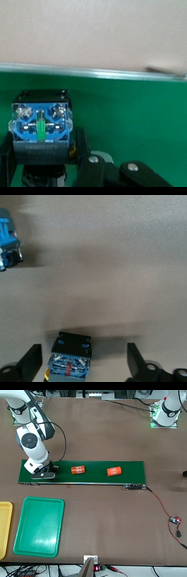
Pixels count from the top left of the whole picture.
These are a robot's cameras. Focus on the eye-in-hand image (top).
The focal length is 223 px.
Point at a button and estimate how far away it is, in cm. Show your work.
Location: (42, 131)
Edge pixels: (40, 109), (40, 140)
Size in pixels = 140 − 109 = 31 px
Actual size ≈ 1.7 cm
Distance from the camera = focal length × actual size ÷ size in pixels = 223 × 1.7 ÷ 31 = 12.2 cm
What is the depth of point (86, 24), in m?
0.223
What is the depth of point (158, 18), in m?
0.222
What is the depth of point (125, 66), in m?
0.227
